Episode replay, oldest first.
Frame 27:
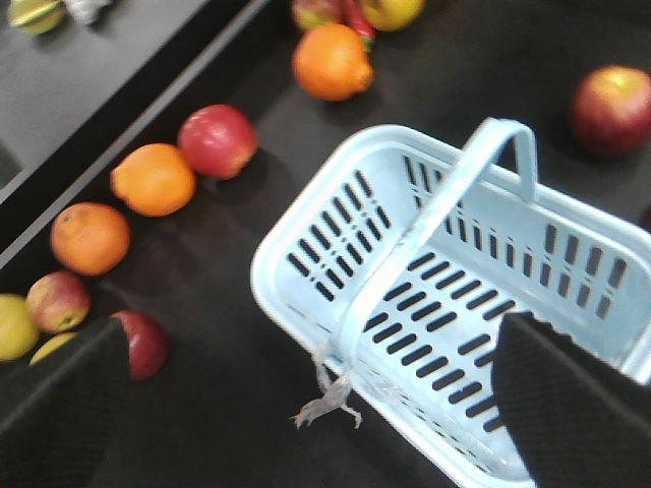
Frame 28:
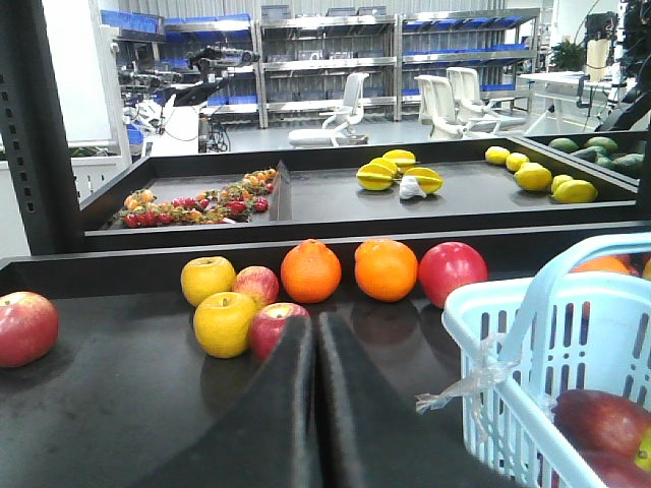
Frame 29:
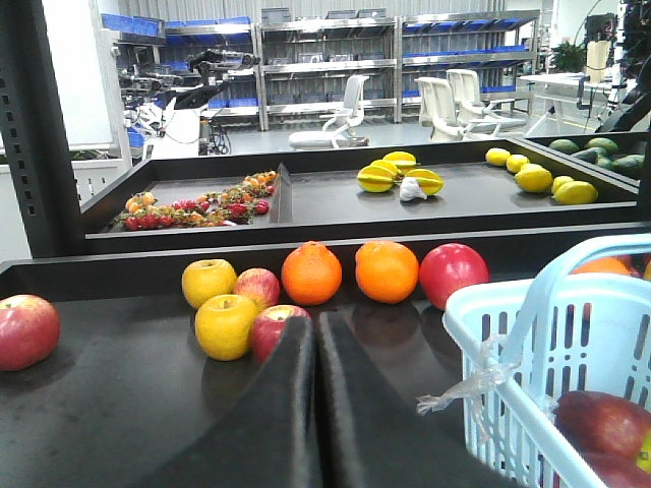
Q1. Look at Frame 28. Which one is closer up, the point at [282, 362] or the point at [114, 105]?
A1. The point at [282, 362].

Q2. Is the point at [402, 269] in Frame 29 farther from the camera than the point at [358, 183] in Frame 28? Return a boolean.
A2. False

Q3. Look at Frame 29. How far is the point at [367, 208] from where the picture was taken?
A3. 1.201 m.

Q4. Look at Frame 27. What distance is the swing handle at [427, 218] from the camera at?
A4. 0.271 m.

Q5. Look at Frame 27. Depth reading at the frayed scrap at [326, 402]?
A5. 0.353 m.

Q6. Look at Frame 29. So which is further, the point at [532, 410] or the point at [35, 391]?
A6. The point at [35, 391].

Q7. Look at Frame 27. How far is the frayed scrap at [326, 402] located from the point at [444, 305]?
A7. 0.192 m.

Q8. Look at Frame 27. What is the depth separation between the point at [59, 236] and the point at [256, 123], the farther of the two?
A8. 0.093 m.

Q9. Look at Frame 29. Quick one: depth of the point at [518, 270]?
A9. 0.846 m.

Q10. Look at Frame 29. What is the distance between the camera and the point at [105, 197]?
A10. 1.172 m.

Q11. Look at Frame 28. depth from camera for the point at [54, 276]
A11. 0.793 m.

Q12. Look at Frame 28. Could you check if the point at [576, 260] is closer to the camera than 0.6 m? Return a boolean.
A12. True

